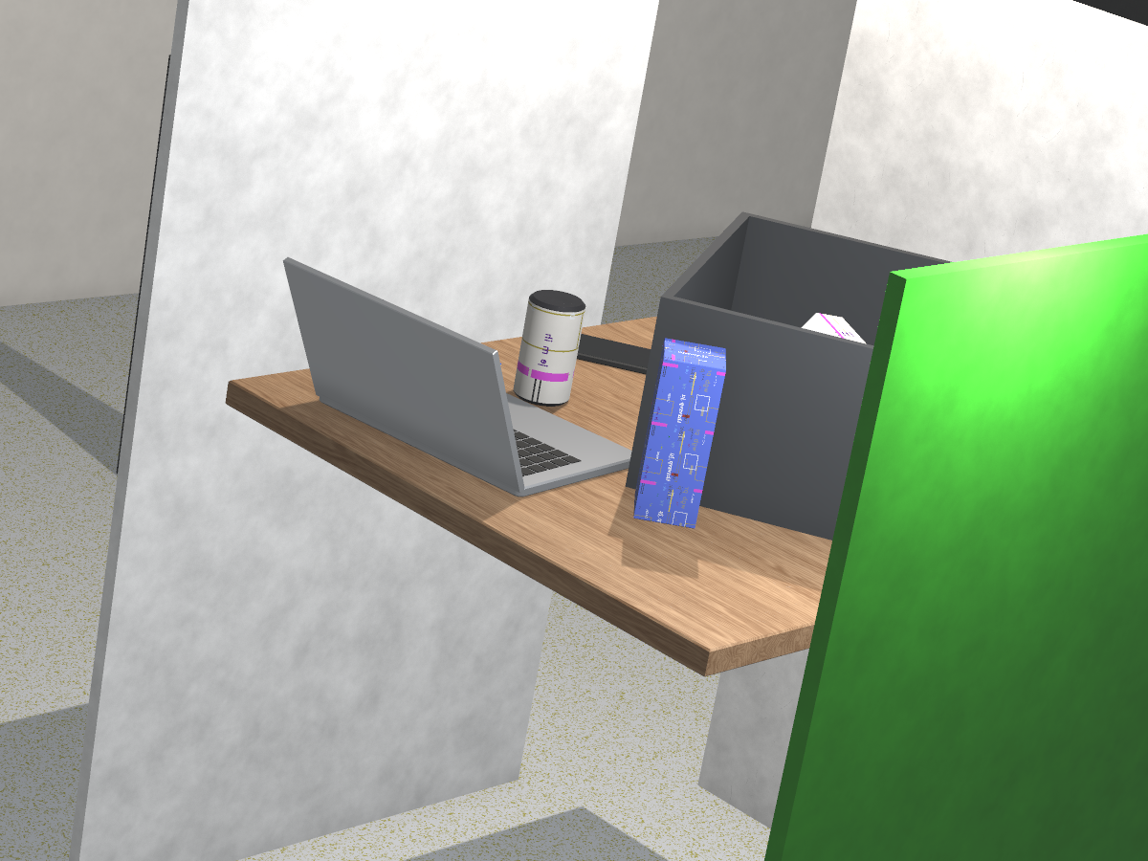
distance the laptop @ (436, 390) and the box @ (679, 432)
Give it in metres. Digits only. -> 0.3
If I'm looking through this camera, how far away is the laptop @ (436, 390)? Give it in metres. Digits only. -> 3.3
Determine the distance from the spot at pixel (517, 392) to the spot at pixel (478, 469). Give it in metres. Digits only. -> 0.3
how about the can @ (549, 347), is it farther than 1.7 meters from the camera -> yes
